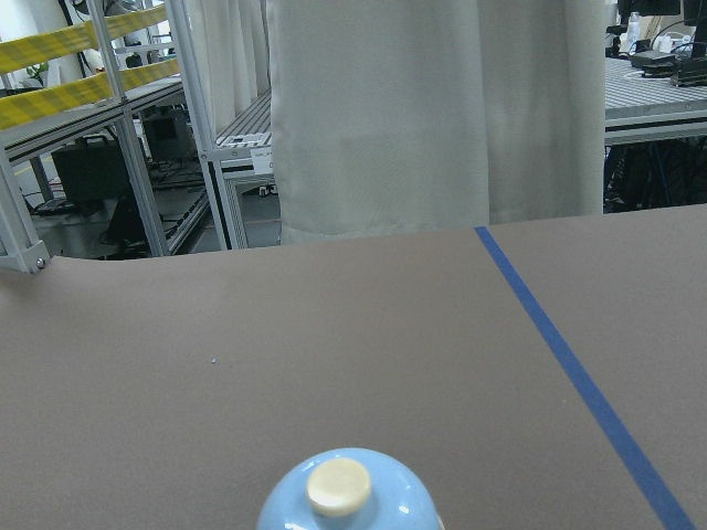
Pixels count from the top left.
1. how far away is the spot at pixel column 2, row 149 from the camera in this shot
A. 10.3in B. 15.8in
B
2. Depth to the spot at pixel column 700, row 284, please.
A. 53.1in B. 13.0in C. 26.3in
B
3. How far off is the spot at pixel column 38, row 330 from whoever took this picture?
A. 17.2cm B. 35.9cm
B
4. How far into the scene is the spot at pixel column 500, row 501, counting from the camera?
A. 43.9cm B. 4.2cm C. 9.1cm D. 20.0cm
D
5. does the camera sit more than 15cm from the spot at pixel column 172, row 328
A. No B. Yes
B
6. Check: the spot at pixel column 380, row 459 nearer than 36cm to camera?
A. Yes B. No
A
